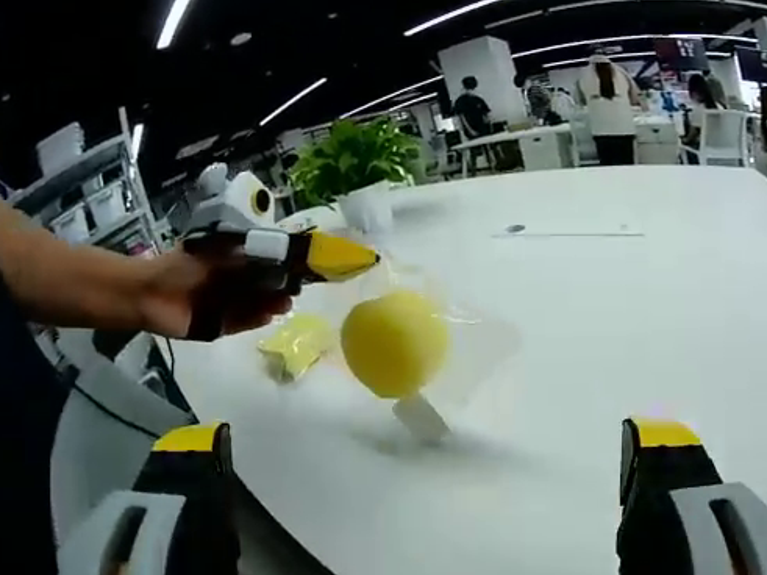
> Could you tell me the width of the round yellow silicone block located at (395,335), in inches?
3.0 in
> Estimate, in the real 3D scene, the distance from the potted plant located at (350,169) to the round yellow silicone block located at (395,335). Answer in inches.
28.0 in
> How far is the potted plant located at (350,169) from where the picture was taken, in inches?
32.2 in
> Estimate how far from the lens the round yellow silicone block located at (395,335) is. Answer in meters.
0.215 m
